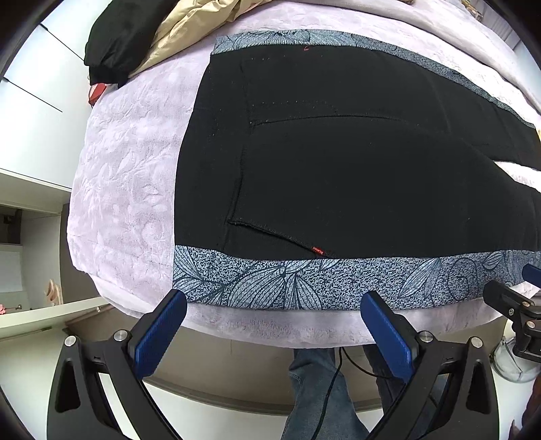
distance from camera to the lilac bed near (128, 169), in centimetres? About 22.9 centimetres.
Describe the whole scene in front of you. A black garment with a blue-grey leaf-patterned border is spread out on a pale lilac quilted surface, with more fabric in black and gold bunched up at the top left. White furniture panels stand at the left side. Below, a person's jeans-clad leg and a dark cable can be seen, and black gripper parts with blue pads reach in from the bottom corners.
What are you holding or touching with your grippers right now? Nothing appears to be held in the grippers.
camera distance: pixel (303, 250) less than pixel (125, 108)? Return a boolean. True
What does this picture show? It shows a black garment with a patterned border laid out on a pale quilted surface, with two black grippers with blue pads in front of it.
